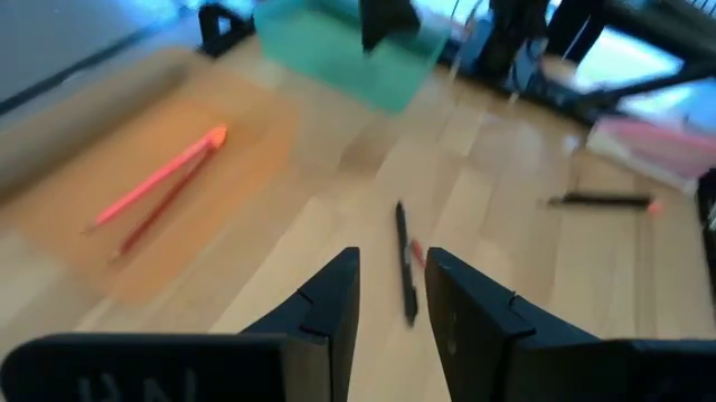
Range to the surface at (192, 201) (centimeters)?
38.4 cm
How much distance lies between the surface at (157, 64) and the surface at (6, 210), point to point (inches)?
8.4 in
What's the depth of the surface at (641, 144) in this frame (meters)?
0.516 m
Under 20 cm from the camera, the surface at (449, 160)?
No
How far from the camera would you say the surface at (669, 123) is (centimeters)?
60.4 cm
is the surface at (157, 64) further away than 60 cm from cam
No
